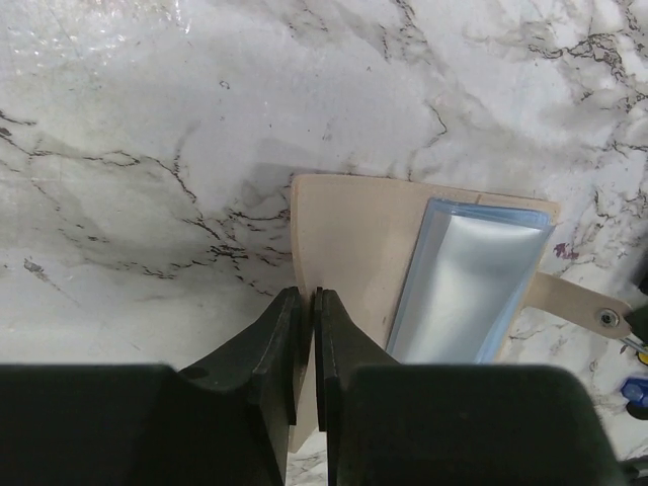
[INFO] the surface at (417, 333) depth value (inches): 7.7
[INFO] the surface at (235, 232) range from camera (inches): 6.0
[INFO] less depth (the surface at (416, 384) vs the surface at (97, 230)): surface at (416, 384)
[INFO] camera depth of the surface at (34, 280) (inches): 5.2
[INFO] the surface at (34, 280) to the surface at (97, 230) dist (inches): 1.1
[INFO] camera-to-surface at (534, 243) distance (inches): 7.4
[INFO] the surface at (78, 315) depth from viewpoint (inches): 5.6
